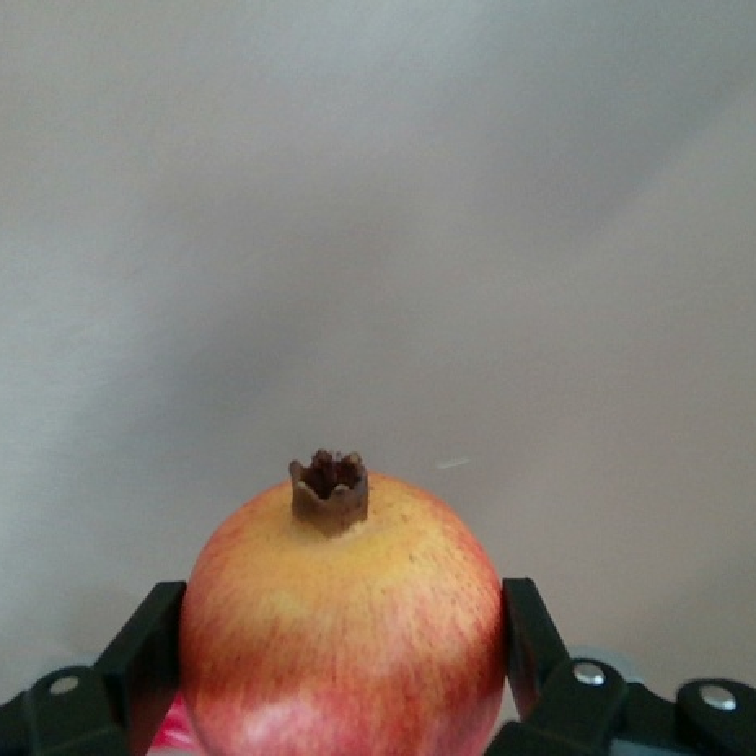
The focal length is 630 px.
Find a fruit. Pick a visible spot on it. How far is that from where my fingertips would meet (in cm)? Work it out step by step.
Where the fingertips would meet: at (345, 597), depth ≈ 16.4 cm
Fruit: at (341, 616), depth ≈ 12.4 cm
Ahead = object depth - fingertip depth = 12.4 - 16.4 = -4.0 cm
Right of the fingertips ≈ 0.2 cm
Down from the fingertips ≈ -1.0 cm
Distance = sqrt(ahead^2 + right^2 + down^2) = sqrt((-4.0)^2 + 0.2^2 + (-1.0)^2) = 4.1 cm
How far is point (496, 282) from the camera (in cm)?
35.2
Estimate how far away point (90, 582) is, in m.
0.410
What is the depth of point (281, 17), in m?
0.296
